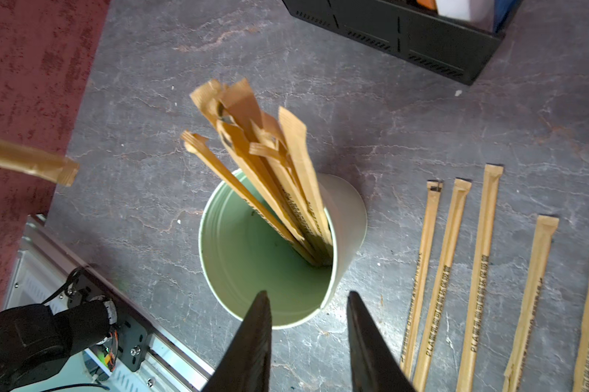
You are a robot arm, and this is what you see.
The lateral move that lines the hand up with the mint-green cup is 0.056 m to the left.
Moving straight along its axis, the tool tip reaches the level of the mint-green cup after 0.101 m.
